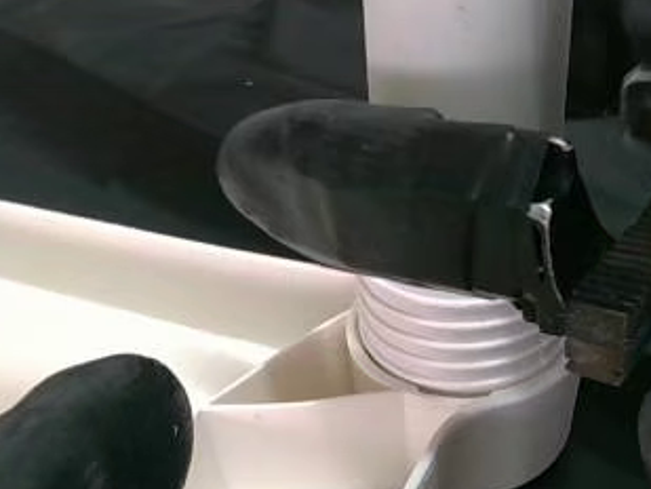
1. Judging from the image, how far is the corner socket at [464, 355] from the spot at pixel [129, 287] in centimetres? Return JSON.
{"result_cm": 12.7}
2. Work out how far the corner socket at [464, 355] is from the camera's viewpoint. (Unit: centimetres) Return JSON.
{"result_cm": 15.3}
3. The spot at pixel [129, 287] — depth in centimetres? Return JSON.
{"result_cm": 24.9}
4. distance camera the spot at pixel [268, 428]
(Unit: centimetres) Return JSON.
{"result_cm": 17.4}
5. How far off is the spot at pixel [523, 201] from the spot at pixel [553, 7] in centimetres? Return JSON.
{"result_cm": 4.4}
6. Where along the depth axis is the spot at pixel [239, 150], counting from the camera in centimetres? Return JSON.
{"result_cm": 13.7}
